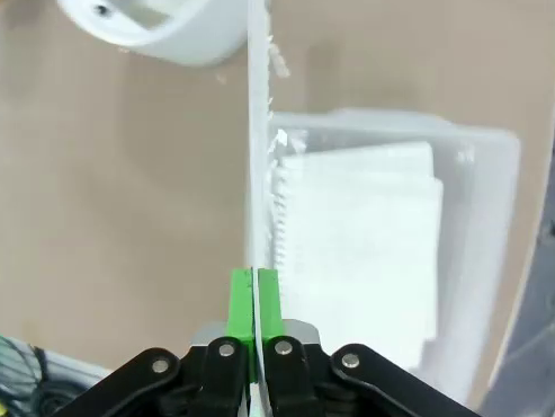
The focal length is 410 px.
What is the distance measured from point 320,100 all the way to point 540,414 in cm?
178.4

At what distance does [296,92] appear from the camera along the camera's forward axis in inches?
14.50

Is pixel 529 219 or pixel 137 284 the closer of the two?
pixel 529 219

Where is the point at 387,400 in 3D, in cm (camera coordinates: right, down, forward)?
(2.6, 4.5, 8.7)

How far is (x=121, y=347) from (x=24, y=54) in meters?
0.372

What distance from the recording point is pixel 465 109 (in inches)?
13.76

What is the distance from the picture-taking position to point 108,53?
383 mm

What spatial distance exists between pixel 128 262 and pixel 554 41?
508mm

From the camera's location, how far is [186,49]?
0.294m

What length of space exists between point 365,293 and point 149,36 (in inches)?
11.96

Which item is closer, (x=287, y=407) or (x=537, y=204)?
(x=287, y=407)

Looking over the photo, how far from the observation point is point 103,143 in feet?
1.327

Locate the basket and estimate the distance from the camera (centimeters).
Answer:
[483,182], 36.0 centimeters

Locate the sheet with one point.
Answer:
[259,138]

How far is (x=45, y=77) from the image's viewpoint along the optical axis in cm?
39.8

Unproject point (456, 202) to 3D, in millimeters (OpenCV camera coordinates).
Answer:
(171, -6, 367)

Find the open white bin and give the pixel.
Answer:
(162, 24)

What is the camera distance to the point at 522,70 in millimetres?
332

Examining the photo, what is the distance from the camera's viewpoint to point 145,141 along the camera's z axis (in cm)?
39.8
